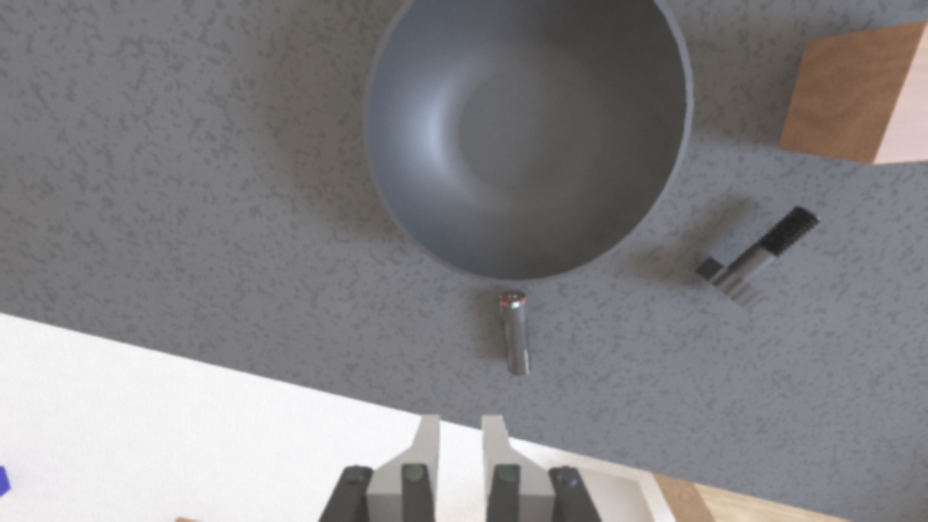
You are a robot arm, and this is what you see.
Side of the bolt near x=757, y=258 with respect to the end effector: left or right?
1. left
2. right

2

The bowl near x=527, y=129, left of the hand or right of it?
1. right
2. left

1

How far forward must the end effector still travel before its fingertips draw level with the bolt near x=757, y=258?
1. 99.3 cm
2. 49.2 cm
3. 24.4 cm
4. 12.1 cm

4

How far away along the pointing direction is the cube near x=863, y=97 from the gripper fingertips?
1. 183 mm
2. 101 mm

2

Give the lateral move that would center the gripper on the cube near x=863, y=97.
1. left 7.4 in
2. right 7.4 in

2

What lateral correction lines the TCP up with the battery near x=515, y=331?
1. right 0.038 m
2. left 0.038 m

1

